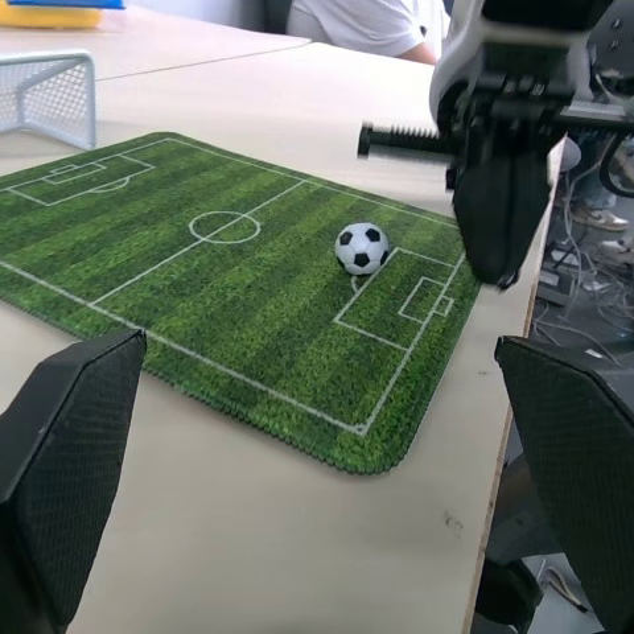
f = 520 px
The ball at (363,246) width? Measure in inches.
0.9 in
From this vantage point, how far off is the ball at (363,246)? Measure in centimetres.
22.1 cm
